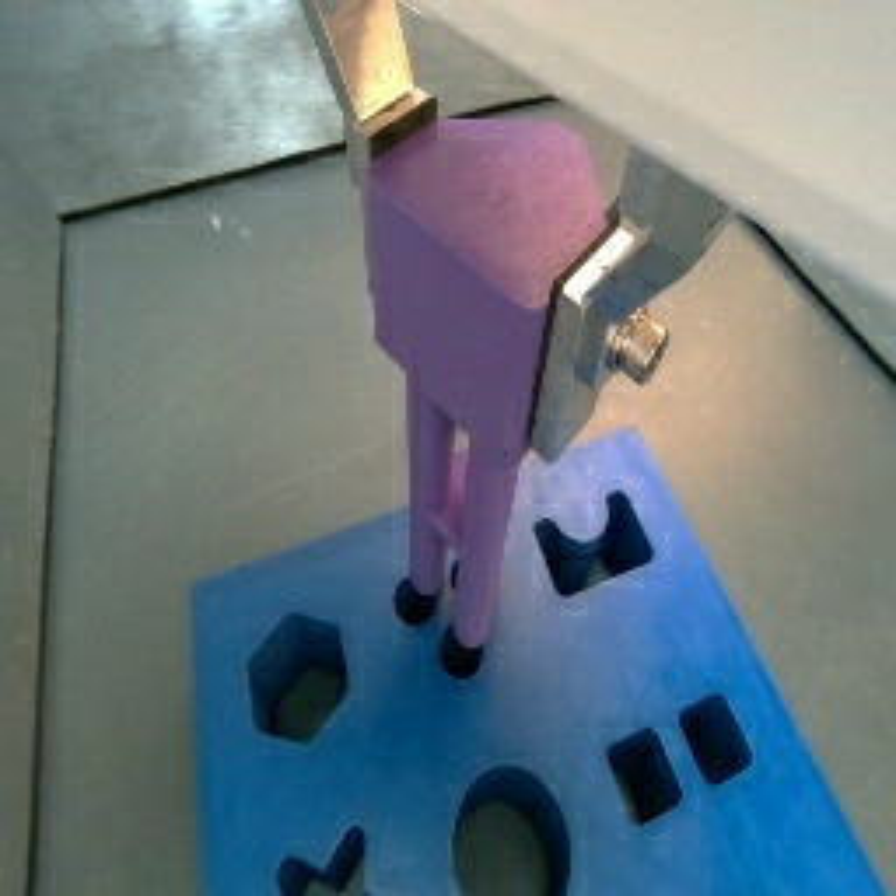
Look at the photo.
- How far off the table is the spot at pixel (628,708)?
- 4.9 cm.
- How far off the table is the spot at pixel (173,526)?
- 0.0 cm.
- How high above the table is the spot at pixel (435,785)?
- 4.9 cm.
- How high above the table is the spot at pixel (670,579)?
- 5.0 cm.
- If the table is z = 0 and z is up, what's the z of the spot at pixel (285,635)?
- 4.1 cm.
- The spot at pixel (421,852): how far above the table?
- 4.9 cm.
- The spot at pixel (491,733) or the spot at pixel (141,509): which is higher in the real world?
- The spot at pixel (491,733).
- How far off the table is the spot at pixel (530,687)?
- 4.9 cm.
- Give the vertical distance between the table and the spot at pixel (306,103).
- 3.0 cm.
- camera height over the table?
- 27.0 cm.
